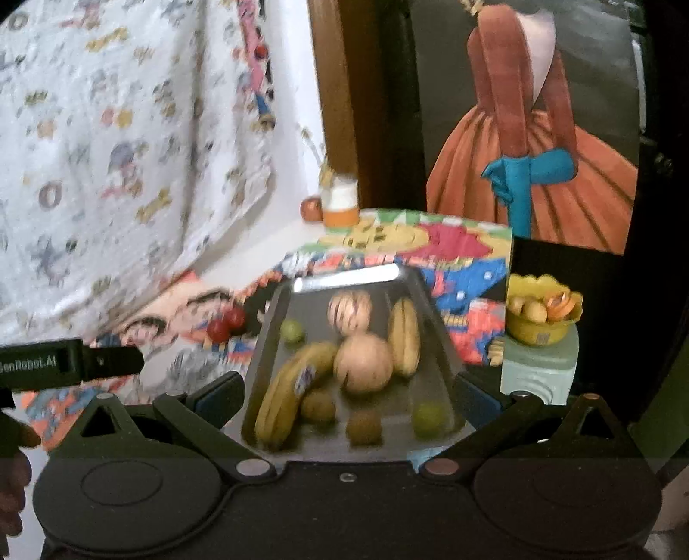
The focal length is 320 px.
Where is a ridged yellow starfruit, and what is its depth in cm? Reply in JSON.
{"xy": [403, 337], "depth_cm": 29.8}
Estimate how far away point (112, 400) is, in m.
0.07
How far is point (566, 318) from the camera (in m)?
0.60
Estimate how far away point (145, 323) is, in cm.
42.4
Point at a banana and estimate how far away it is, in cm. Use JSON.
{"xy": [288, 387], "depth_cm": 25.7}
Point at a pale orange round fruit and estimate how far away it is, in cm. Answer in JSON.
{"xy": [363, 363], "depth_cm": 26.4}
